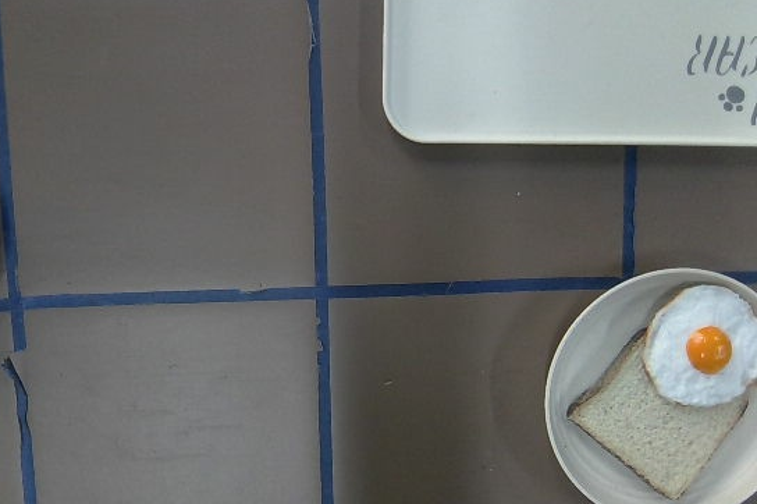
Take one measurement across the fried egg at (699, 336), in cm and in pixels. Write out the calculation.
True size: about 9.1 cm
Edge pixels: (699, 286), (699, 405)
Apparent size = 405 - 286 = 119 px
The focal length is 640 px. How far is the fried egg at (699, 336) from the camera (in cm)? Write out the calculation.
Depth = focal length * true size / apparent size = 640 * 9.1 / 119 = 48.9 cm
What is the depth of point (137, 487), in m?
0.524
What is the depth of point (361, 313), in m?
0.509
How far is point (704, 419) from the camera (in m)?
0.497
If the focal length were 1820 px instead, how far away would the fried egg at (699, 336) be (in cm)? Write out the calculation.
Depth = focal length * true size / apparent size = 1820 * 9.1 / 119 = 139.2 cm
